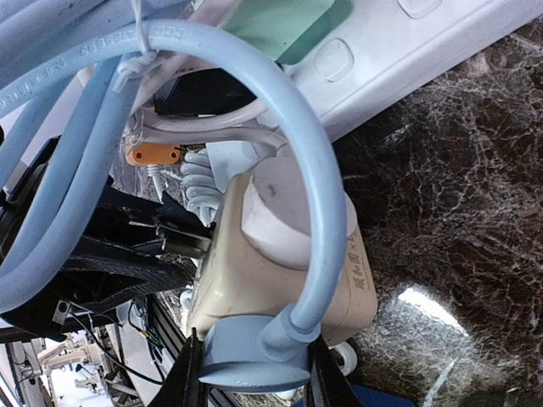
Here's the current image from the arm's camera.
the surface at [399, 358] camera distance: 119 millimetres
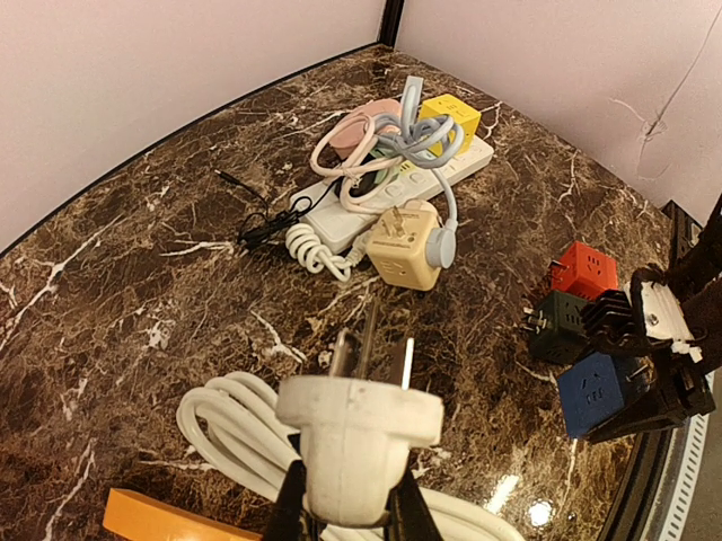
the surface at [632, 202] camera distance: 560 millimetres
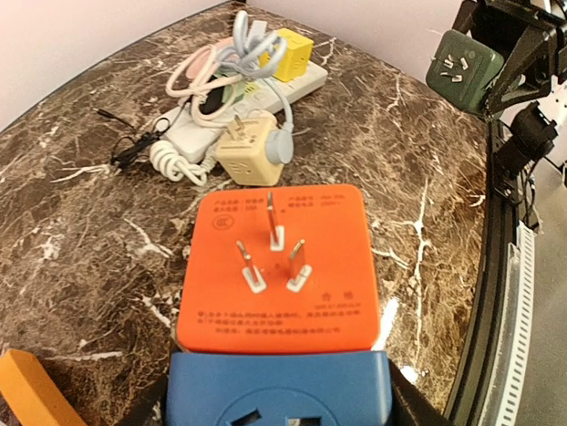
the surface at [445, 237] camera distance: 393 millimetres
